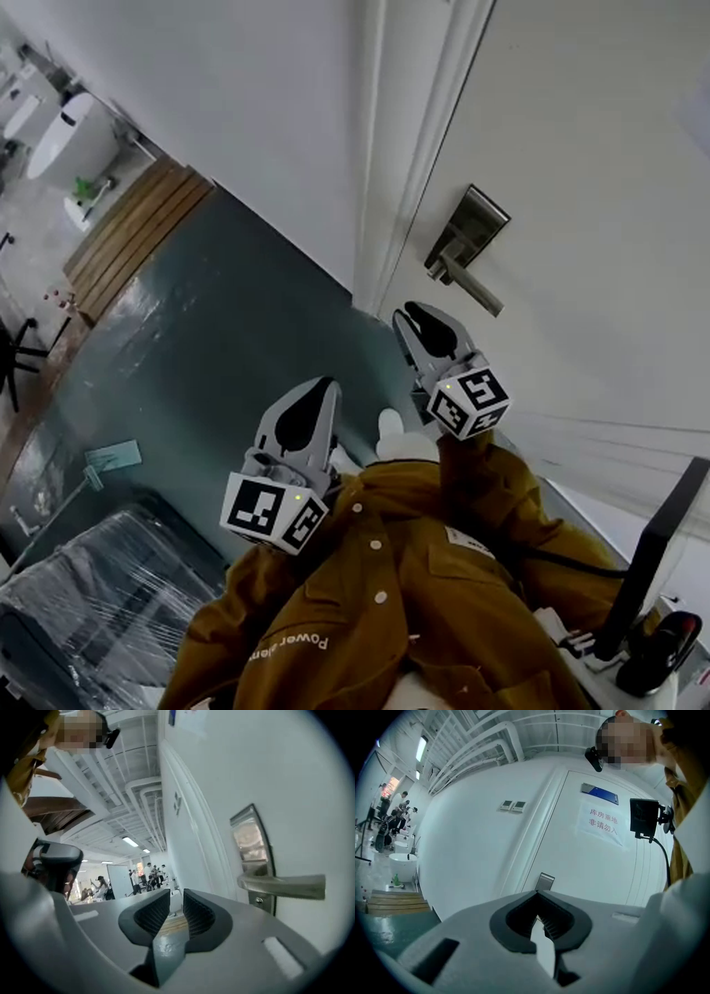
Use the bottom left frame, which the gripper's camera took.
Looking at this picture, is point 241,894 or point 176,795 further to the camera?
point 176,795

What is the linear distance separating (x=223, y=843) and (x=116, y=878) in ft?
7.313

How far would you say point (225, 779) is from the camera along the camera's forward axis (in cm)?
14.6

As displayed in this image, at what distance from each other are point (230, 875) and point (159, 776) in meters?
1.422

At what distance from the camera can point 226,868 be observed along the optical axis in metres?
0.232

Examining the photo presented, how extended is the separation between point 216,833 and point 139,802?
1.630 metres

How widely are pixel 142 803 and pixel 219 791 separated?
1.570m

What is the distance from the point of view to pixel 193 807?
0.321 metres

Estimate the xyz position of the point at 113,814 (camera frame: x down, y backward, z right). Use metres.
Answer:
(-0.769, -1.460, -1.378)

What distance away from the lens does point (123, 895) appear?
1700 millimetres

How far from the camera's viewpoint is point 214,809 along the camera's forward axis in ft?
0.751

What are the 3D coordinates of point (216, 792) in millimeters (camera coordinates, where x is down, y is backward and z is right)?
(-161, -193, 107)

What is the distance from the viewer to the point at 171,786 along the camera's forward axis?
0.564 meters

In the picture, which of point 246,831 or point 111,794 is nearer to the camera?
point 246,831

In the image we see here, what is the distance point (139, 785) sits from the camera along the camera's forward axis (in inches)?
41.57

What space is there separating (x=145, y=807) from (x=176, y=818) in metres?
1.101

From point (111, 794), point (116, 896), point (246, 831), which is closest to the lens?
point (246, 831)

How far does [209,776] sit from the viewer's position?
0.639ft

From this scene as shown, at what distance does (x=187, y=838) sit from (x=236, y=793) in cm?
44.0

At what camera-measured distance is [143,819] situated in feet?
6.091

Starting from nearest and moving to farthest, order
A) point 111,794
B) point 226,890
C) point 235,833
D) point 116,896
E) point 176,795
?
point 235,833 < point 226,890 < point 176,795 < point 111,794 < point 116,896

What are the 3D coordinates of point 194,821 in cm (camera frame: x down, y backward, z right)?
(-12.2, -33.6, 7.1)

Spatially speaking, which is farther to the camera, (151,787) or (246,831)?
(151,787)
